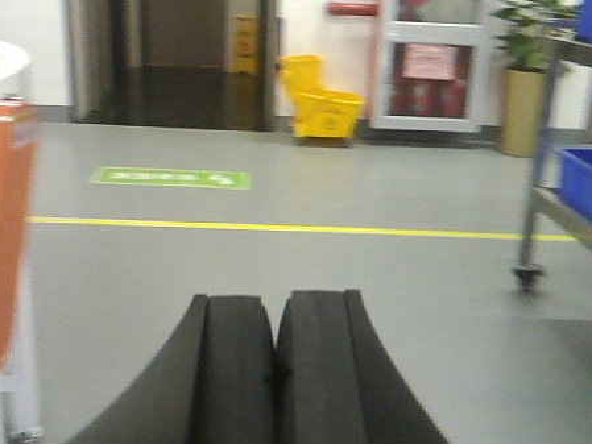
Camera distance of point column 587, row 194?
~6.5 ft.
Depth to point column 290, row 229, please.
~9.0 ft.
How far is point column 489, row 410 from me, looking through this camera?
~5.7 ft.
how far point column 394, row 265 from point column 290, row 229
~1.6 ft.
